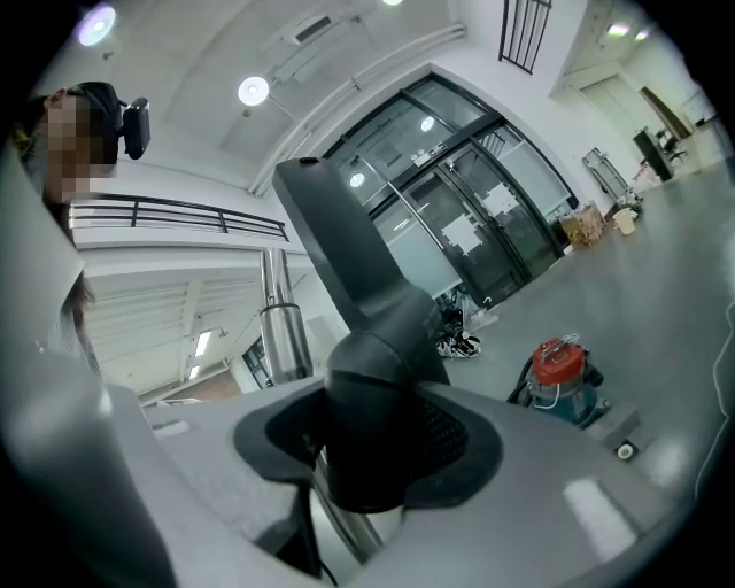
Relative to the camera, the spot at pixel (231, 355) sits at a depth of 5.09 m.
The spot at pixel (231, 362) sits deeper in the scene than the spot at pixel (373, 168), by 2.33 m.
Along the camera's viewing axis, the spot at pixel (216, 333) is 2.61 m out.
distance from the spot at pixel (216, 333) to the spot at pixel (231, 355) is roughly 3.56 m
Straight-line distance, the spot at pixel (306, 263) to the spot at pixel (307, 314): 1.06 m.
The spot at pixel (373, 168) and the spot at pixel (231, 362) sit about 7.75 m from each other.
The scene depth at the spot at pixel (340, 157) is 3.25 m.
